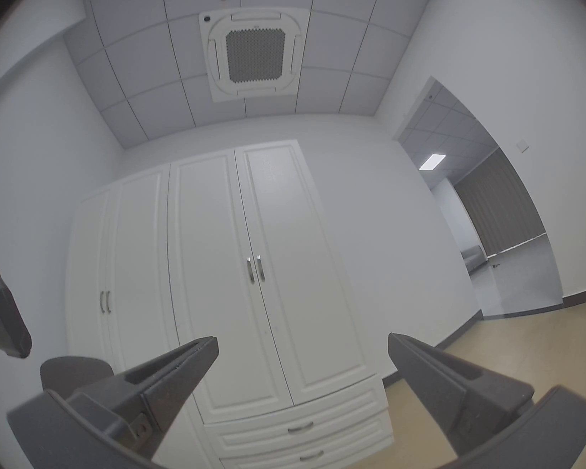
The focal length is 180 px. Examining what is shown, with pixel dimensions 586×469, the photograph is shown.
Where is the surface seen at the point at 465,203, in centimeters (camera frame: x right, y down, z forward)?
(581.0, -116.0, 478.6)

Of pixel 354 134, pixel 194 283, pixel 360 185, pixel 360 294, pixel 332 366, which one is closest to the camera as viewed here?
pixel 332 366

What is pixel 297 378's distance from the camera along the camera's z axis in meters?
0.626

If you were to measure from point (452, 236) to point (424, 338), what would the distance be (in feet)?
3.820

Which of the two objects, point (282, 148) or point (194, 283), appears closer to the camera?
point (194, 283)

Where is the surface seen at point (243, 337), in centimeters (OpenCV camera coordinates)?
(-20.2, 41.4, 67.2)

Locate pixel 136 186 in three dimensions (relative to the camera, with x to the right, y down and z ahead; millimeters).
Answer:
(-918, -290, 884)

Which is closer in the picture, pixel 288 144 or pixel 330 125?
pixel 288 144

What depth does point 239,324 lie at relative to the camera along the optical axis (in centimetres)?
69.2

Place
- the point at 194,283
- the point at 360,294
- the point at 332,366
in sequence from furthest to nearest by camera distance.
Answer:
the point at 360,294 → the point at 194,283 → the point at 332,366

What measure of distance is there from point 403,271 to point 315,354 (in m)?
1.169

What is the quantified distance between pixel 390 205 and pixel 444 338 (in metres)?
1.376

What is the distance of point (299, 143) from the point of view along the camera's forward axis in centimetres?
184.2

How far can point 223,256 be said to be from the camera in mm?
792

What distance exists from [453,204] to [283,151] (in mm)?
6120

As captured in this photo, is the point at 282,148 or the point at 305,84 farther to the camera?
the point at 305,84

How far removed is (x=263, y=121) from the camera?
1.983 m

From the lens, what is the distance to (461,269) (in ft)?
4.968

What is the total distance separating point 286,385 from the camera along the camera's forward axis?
611 millimetres

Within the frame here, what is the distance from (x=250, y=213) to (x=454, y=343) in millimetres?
2053

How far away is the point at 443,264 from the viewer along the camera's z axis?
1.507 meters

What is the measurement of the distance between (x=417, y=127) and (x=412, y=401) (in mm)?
3813

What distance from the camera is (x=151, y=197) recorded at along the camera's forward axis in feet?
2.842
